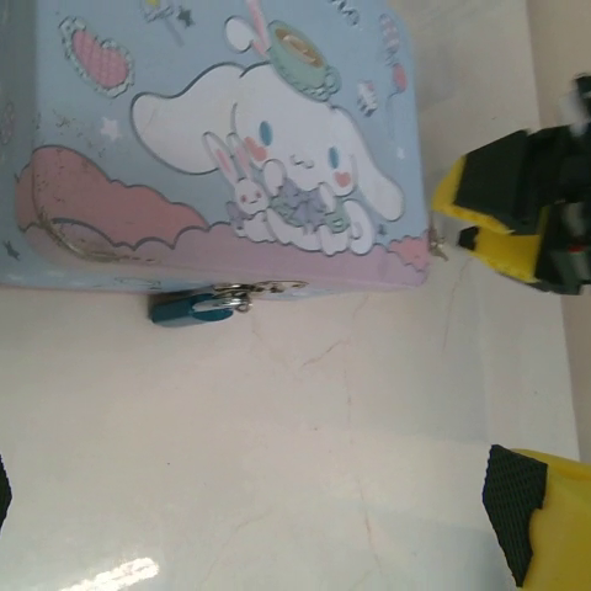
Question: am I lined up on the tiny dark bluish metal padlock near (192, 308) to within 10 mm
Reply YES or NO.
Answer: NO

Question: How far left or right of the fingertips is the pale blue cartoon-printed tin box near (209, 134)?
Answer: left: 9 mm

Question: End effector frame, image vertical: up or down toward the pale blue cartoon-printed tin box near (209, 134)?
Answer: up

Question: Is the pale blue cartoon-printed tin box near (209, 134) beyond where the jaws end up after a 50 mm advance along their pointing direction? Reply YES or NO.
Answer: YES

